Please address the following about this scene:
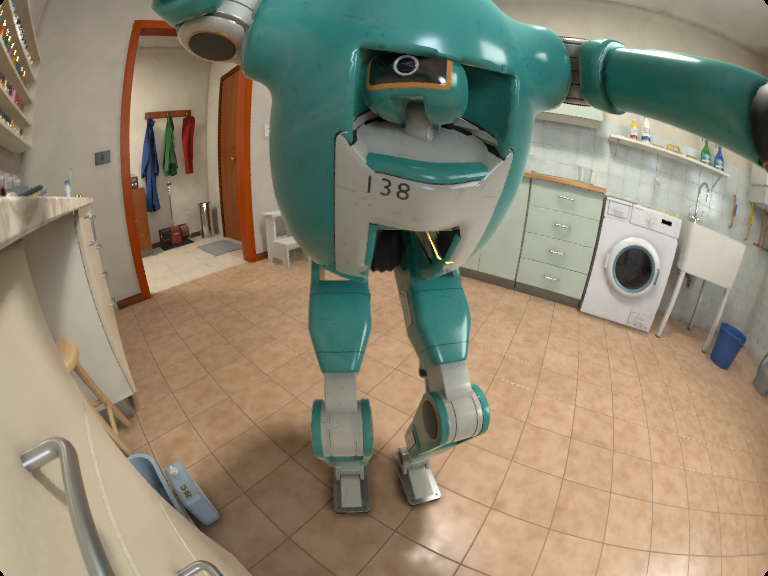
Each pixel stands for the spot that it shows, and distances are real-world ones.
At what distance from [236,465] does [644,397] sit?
1.763 m

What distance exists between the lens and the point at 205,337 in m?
1.336

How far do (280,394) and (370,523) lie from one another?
2.030 feet

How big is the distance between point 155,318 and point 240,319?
2.130 feet

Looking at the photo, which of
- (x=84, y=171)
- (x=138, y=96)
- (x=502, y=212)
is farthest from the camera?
(x=138, y=96)

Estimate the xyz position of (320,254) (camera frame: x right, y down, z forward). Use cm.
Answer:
(-8.9, -4.7, 39.5)

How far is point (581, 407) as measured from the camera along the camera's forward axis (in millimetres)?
950

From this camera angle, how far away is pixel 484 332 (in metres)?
1.521

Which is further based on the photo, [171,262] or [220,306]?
[171,262]

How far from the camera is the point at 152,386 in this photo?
0.938 meters

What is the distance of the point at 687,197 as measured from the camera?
132.1cm

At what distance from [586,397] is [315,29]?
4.809 ft

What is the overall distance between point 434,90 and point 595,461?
116.9 cm

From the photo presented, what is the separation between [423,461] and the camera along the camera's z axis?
0.718 m

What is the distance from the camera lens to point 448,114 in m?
0.247

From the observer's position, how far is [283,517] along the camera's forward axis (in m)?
0.577

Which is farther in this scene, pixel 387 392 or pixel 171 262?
pixel 171 262

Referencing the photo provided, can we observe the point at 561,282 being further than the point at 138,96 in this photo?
No

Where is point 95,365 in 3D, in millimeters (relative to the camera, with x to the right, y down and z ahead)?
(-1019, 274, 620)

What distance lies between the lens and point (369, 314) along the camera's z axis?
492 mm

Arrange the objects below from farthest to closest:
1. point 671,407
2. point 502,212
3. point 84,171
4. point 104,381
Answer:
point 84,171 > point 671,407 > point 104,381 > point 502,212

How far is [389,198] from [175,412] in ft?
3.786

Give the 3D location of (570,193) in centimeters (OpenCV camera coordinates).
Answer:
(123.6, -62.6, 155.6)
